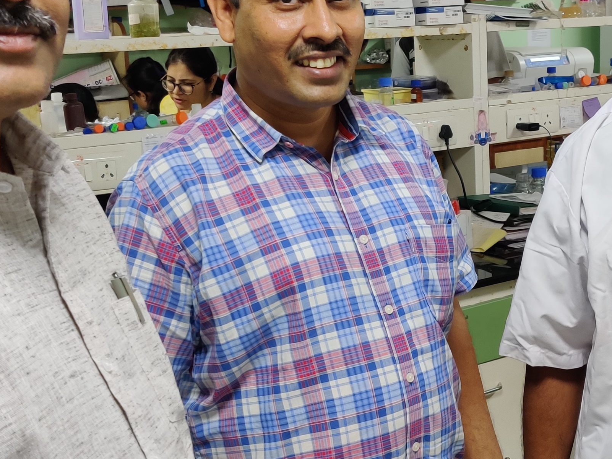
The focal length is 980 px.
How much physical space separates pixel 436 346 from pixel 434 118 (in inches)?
84.1

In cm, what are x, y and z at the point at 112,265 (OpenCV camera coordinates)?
(-19, 4, 104)

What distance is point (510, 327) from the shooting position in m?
1.53

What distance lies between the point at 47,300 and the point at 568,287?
32.7 inches

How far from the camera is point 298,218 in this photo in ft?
4.48

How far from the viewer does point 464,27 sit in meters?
3.48

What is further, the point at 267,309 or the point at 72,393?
the point at 267,309

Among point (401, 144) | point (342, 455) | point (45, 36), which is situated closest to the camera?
point (45, 36)

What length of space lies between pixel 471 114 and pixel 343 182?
2.18 meters

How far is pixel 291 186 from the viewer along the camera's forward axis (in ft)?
4.58

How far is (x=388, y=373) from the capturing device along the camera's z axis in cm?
133

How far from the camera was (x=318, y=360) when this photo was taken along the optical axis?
4.28 ft

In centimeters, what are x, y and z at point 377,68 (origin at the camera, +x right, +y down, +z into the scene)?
(47, -105, 637)

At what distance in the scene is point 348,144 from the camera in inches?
59.4

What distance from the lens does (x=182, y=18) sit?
5813 millimetres

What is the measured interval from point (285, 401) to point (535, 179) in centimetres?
259

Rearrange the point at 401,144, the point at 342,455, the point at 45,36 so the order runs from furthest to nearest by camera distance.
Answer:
the point at 401,144, the point at 342,455, the point at 45,36

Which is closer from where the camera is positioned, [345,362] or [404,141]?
[345,362]

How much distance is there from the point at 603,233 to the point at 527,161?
2.51m

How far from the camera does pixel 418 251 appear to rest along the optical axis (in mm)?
1432

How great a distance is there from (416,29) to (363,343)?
218cm

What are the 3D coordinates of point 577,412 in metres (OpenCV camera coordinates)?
(0.43, 0.29, 1.52)
